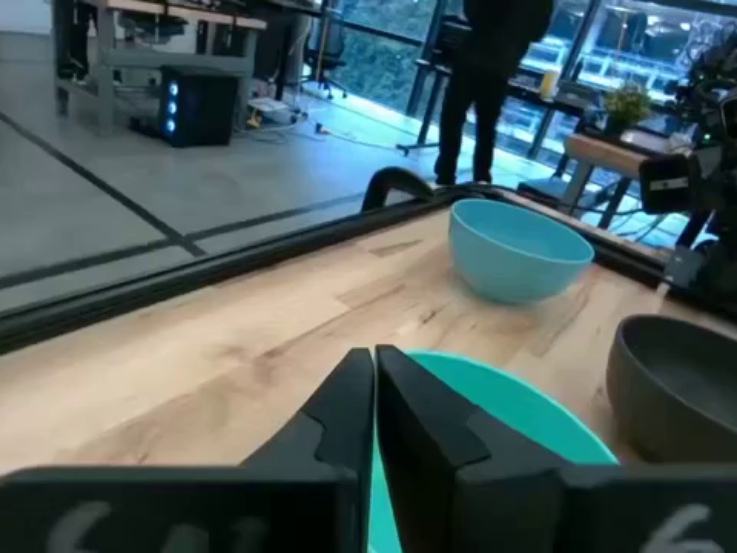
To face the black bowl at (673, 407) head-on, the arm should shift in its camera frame down.
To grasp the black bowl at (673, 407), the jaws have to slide right.
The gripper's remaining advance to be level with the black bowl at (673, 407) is 147 millimetres.
